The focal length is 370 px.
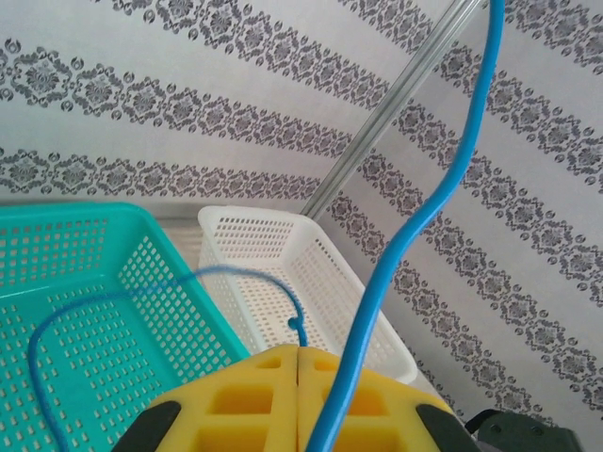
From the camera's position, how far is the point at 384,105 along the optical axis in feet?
2.71

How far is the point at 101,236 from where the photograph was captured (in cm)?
47.1

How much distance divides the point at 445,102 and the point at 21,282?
0.78 meters

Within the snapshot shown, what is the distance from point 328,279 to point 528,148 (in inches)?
17.12

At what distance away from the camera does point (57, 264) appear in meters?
0.44

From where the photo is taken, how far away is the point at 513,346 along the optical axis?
27.45 inches

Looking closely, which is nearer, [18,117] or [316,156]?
[18,117]

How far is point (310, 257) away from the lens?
0.71 metres

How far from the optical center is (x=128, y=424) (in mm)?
389

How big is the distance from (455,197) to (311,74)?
1.246 ft

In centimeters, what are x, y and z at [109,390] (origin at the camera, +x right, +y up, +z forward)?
(-20.4, -17.7, 40.3)

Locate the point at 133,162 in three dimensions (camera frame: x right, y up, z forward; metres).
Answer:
(-0.246, 0.101, 0.562)

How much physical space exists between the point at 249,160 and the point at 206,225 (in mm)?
220

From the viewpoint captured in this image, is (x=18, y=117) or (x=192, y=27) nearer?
(x=18, y=117)

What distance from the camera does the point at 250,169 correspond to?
2.419 ft

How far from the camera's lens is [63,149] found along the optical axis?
48.2 cm

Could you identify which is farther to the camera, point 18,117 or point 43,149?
point 43,149
